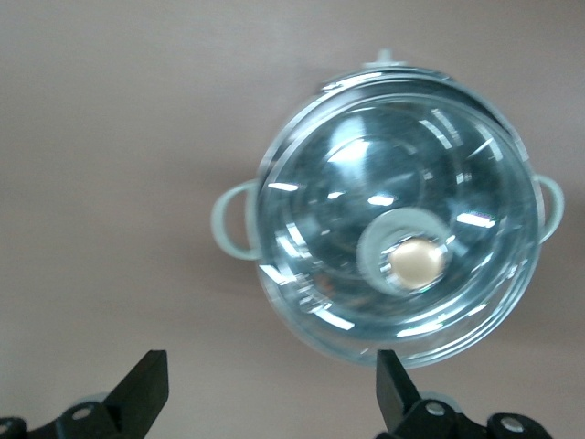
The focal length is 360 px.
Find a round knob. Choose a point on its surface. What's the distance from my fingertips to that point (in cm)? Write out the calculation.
Where the fingertips would meet: pixel (273, 357), depth ≈ 16.4 cm
Round knob: pixel (417, 262), depth ≈ 24.2 cm
Ahead = object depth - fingertip depth = 24.2 - 16.4 = 7.8 cm
Right of the fingertips ≈ 9.4 cm
Down from the fingertips ≈ -3.6 cm
Distance = sqrt(ahead^2 + right^2 + down^2) = sqrt(7.8^2 + 9.4^2 + (-3.6)^2) = 12.7 cm
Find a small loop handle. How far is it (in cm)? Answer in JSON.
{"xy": [229, 220], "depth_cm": 44.2}
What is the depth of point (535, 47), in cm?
38.3
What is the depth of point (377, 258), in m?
0.255
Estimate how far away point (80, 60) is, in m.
0.388
